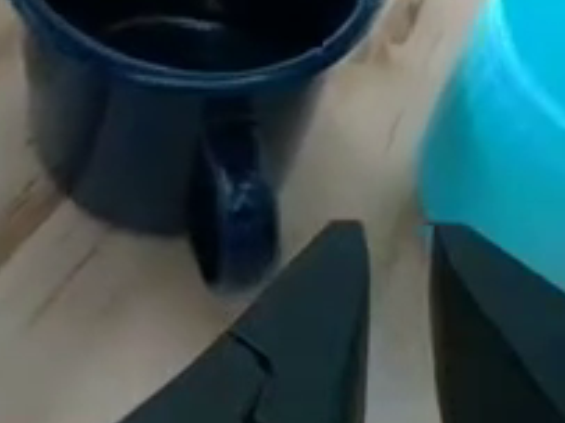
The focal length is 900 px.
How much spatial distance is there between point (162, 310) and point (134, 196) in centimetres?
3.7

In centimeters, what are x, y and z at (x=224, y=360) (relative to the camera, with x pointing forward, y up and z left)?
(7.1, -1.1, 0.4)

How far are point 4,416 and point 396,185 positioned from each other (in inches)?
5.65

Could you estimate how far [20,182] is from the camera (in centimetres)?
28.9

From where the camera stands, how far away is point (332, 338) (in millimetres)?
75

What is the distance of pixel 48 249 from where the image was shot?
0.920 feet

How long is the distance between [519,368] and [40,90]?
203 millimetres

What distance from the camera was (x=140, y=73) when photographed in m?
0.21

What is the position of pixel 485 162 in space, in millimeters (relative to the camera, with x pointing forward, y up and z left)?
(250, 14, -57)

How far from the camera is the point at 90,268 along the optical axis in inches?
11.02

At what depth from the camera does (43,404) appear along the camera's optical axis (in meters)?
0.26

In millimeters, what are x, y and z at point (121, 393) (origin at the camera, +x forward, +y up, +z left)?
(264, -51, 45)

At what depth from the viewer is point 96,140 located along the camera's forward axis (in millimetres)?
244

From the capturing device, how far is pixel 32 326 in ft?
0.88

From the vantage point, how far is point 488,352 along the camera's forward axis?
0.263 ft
